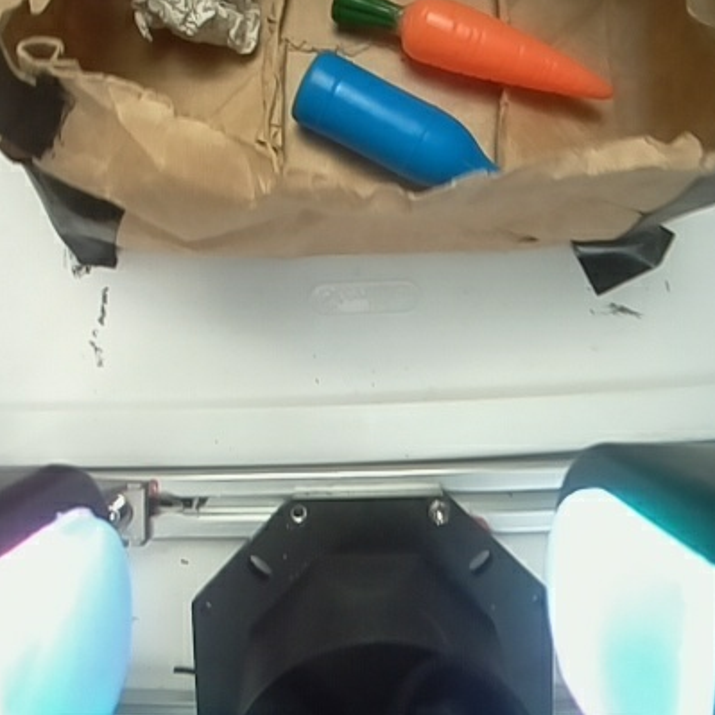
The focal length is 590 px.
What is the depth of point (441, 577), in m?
0.236
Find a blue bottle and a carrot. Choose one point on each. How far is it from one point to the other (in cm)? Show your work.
Blue bottle: at (386, 120), depth ≈ 24.4 cm
Carrot: at (493, 42), depth ≈ 24.8 cm
Offset in the image plane ≈ 5.9 cm
Depth offset = 24.8 − 24.4 = 0.4 cm
Total distance = √(offset in the image plane² + depth offset²) = √(5.9² + 0.4²) = 5.9 cm
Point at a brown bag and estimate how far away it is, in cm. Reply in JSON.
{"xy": [214, 189], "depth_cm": 14.2}
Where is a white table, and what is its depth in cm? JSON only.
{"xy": [359, 350], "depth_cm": 26.6}
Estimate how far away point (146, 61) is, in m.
0.271
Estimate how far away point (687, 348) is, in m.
0.263
